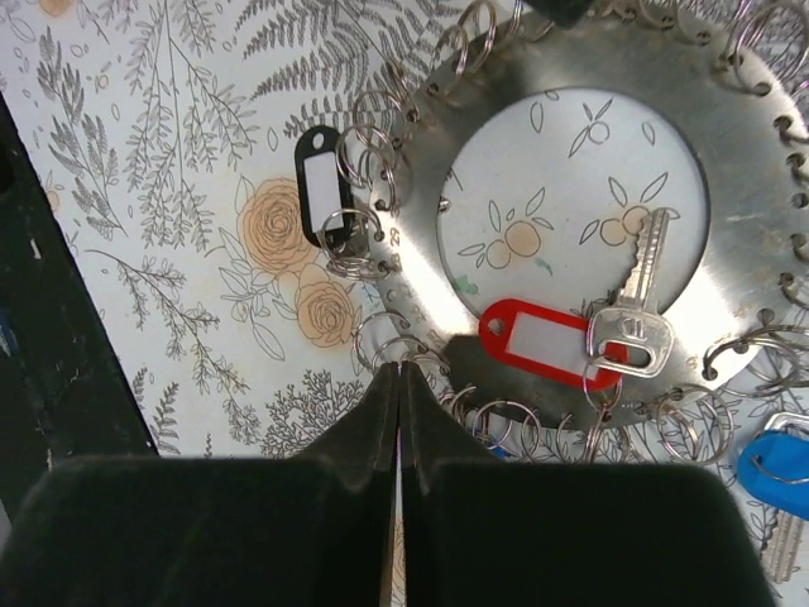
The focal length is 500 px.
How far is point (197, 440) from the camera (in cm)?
22.9
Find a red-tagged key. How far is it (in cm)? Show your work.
Pixel: (532, 338)
Opposite edges: (542, 374), (560, 312)
Size in pixels = sqrt((560 - 542)**2 + (374 - 312)**2) = 65 px
True size ~ 2.2 cm
Depth = focal length * true size / size in pixels = 500 * 2.2 / 65 = 16.9 cm
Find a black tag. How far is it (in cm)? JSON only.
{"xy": [324, 192], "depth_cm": 19.6}
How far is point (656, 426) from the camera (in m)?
0.16
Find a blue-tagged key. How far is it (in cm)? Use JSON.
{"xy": [774, 464], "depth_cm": 14.5}
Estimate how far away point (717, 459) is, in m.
0.15
